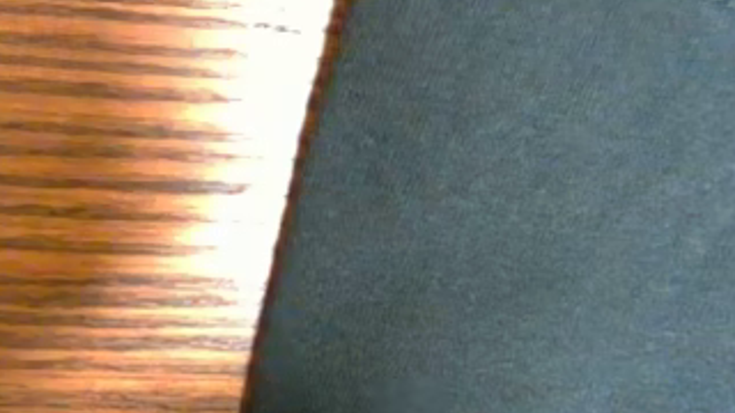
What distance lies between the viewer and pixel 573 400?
0.107 m

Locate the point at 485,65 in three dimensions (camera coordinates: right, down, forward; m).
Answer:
(0.015, -0.018, 0.095)

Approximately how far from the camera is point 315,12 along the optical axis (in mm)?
92

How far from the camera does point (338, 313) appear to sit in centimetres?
9.6

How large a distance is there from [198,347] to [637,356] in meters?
0.061

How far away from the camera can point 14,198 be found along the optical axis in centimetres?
8.6

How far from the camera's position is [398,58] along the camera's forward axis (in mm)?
92

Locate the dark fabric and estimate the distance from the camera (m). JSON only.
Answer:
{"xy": [669, 205], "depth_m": 0.105}

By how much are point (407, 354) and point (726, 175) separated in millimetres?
51

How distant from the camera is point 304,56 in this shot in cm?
9.3

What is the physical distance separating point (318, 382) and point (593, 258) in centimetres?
4.1

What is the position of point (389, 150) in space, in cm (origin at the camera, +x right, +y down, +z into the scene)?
(0.2, -0.7, 9.4)

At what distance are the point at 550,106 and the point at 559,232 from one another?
0.017m

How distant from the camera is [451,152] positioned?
3.78 inches

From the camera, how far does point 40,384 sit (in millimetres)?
90
